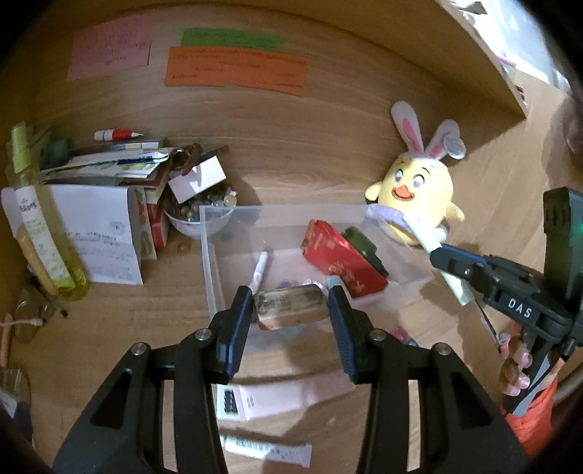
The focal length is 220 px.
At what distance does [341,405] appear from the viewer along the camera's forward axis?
0.173 m

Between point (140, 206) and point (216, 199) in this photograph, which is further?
point (216, 199)

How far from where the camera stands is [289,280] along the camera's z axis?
0.292m

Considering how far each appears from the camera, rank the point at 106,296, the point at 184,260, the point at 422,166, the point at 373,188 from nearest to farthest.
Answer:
the point at 106,296, the point at 184,260, the point at 422,166, the point at 373,188

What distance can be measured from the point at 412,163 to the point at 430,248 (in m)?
0.245

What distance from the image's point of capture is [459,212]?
0.993 ft

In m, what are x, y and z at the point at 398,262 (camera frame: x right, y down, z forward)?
(0.153, 0.037, 0.296)

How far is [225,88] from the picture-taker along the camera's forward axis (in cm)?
26.0

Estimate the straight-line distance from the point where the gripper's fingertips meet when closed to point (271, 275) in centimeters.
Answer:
16.5

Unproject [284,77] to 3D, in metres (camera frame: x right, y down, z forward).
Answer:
(-0.012, -0.238, 0.275)

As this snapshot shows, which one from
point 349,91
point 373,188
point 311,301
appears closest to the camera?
point 311,301

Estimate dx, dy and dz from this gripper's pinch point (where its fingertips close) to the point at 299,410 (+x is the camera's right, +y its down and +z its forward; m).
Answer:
(0.007, 0.128, 0.035)

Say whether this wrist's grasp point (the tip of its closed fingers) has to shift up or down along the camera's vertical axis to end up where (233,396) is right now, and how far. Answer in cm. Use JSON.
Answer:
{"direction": "down", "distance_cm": 10.0}

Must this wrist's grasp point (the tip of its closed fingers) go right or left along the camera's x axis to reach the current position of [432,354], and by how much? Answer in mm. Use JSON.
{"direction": "right", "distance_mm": 53}

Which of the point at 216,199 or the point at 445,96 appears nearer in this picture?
the point at 216,199

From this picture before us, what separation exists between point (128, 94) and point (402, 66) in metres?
0.467

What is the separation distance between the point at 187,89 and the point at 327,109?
223 mm

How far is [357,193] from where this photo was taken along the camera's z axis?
469 mm

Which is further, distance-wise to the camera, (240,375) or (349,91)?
(349,91)

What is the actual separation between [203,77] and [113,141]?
15.8 centimetres

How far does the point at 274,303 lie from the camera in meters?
0.114

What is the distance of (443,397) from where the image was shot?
0.042 metres

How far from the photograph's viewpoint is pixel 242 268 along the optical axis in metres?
0.292

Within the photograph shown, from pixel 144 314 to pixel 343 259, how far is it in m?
0.253

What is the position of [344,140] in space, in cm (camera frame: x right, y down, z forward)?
(9.5, -17.6, 37.5)

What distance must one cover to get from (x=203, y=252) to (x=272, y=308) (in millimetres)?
113

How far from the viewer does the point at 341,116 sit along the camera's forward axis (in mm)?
343
